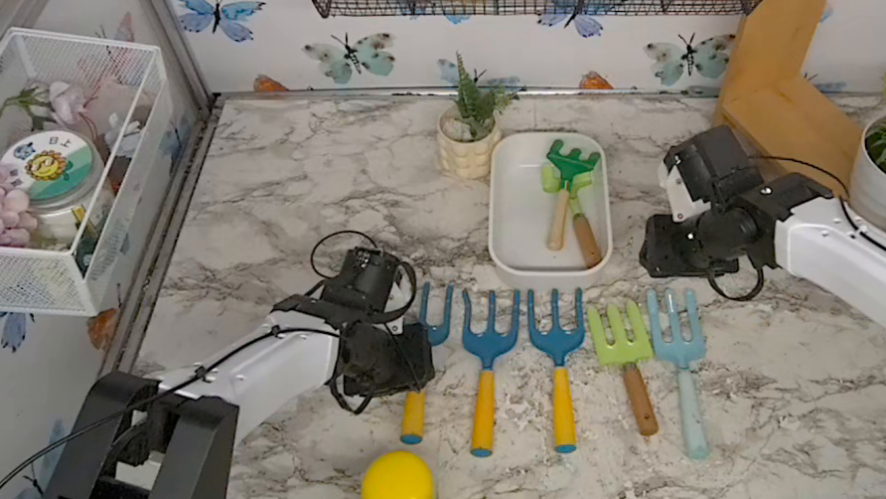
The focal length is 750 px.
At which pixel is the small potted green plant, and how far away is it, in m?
(468, 131), 1.122 m
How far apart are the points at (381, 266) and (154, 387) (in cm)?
30.1
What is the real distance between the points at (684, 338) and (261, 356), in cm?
57.3
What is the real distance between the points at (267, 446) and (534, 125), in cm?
59.9
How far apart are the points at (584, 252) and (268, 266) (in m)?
0.437
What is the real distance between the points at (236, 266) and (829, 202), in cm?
77.3
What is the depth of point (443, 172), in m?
1.133
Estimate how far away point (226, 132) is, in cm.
119.1
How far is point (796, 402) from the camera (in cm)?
91.1
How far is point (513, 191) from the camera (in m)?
1.104
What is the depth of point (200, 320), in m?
0.987
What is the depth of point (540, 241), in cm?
104.4
